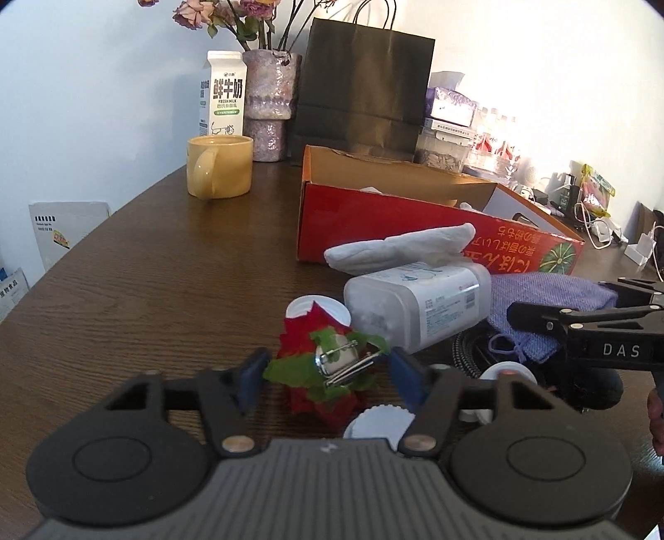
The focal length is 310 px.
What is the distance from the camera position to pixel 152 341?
17.5cm

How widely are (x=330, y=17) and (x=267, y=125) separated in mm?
319

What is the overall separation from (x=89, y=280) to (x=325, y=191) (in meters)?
0.22

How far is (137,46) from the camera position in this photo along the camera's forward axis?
20.03 inches

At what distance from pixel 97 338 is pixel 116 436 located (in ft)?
0.52

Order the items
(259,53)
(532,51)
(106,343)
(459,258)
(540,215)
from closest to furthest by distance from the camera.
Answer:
(106,343), (459,258), (540,215), (259,53), (532,51)

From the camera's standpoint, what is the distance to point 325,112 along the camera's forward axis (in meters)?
0.56

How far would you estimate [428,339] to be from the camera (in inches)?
6.45

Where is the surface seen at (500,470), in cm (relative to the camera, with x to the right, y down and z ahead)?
(3.4, 3.8, 4.6)

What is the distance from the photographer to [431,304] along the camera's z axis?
0.530 feet

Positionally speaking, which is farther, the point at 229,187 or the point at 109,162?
the point at 109,162

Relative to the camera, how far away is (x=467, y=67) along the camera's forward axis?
0.58 metres

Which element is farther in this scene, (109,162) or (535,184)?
(535,184)

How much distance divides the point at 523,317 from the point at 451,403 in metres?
0.12

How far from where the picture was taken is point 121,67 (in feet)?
1.74

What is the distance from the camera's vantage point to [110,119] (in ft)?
1.98

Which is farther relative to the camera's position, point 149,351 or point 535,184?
point 535,184

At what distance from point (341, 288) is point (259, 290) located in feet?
0.22

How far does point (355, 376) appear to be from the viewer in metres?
0.14

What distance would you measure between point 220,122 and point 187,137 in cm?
22.8

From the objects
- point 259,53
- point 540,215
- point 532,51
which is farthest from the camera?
point 532,51

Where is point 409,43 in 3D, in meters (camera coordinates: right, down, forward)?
(0.161, -0.470, 0.479)

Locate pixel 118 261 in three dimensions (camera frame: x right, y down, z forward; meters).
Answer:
(-0.198, -0.015, 0.241)
